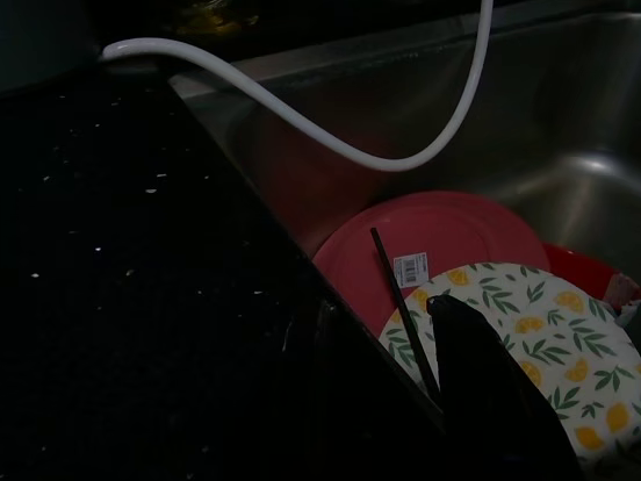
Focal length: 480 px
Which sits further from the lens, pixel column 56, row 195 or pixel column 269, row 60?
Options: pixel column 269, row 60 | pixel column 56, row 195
pixel column 269, row 60
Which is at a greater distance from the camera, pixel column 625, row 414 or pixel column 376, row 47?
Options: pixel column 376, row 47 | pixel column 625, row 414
pixel column 376, row 47
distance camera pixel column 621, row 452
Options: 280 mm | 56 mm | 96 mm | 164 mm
280 mm
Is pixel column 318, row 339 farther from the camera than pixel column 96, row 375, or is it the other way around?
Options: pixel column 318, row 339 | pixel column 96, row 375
pixel column 96, row 375
